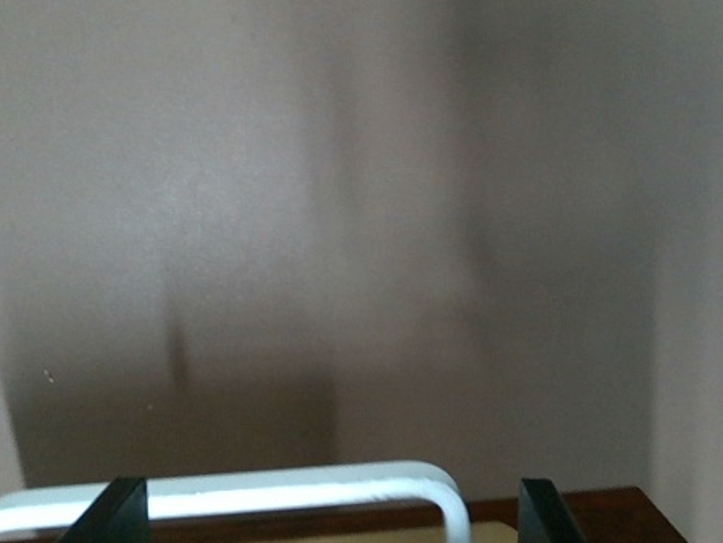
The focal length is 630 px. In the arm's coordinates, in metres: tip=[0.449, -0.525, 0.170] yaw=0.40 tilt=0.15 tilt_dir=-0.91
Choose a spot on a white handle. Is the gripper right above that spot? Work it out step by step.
White handle: at (381, 481)
Spot straight below the gripper: (342, 295)
Error right in the picture ≈ 0.014 m
Error up in the picture ≈ -0.024 m
Picture right, in the arm's axes = (cos(yaw), sin(yaw)) = (cos(0.40), sin(0.40)) = (0.921, 0.389)
Picture up, in the arm's axes = (-sin(yaw), cos(yaw)) = (-0.389, 0.921)
Move = error right × picture right + error up × picture up = 0.014 × (0.921, 0.389) + (-0.024) × (-0.389, 0.921) = (0.022, -0.017) m
New position = tip + move = (0.449, -0.525) + (0.022, -0.017) = (0.471, -0.542) m
Distance to move = √(0.022² + (-0.017)²) = 0.028 m
Lined up (within 0.02 m)? 0.028 ≥ 0.02, so no
